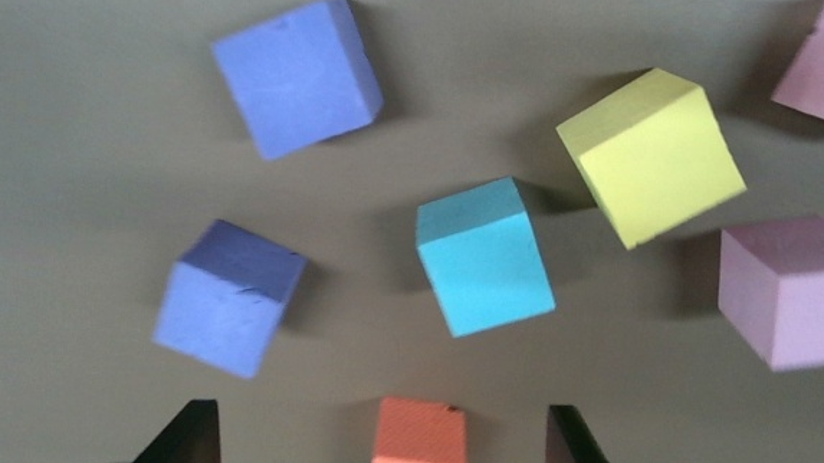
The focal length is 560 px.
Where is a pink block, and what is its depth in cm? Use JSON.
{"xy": [795, 294], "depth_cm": 29.5}
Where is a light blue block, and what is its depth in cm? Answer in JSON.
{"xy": [476, 237], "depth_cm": 29.1}
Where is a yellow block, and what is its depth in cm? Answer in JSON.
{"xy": [649, 151], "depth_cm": 27.0}
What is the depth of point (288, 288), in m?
0.328
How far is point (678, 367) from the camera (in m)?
0.389
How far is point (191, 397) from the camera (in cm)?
41.3
